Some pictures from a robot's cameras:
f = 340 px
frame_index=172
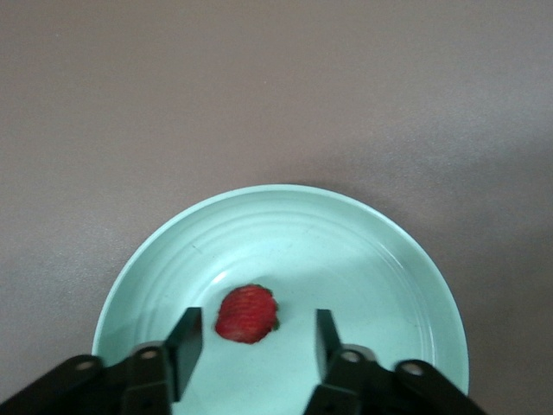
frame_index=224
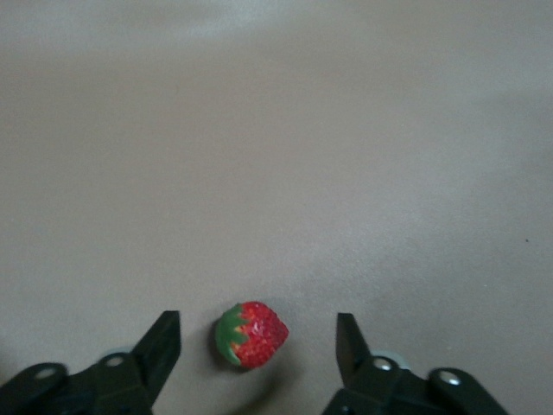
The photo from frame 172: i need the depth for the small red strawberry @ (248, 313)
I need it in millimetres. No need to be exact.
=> That's 168mm.
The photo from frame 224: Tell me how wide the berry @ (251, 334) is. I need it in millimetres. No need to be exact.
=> Around 33mm, I'd say.
